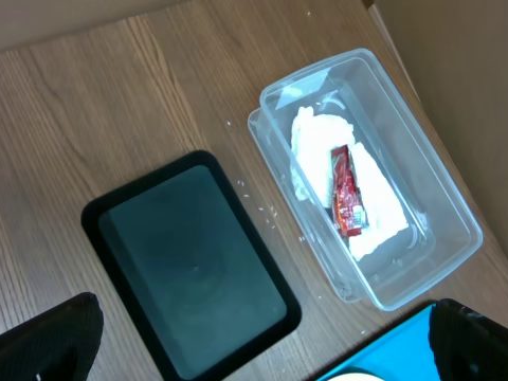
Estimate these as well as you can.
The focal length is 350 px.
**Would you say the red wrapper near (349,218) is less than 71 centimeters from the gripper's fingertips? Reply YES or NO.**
YES

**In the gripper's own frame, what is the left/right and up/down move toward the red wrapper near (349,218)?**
11.8 centimeters right, 18.2 centimeters down

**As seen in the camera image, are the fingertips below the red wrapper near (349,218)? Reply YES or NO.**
YES

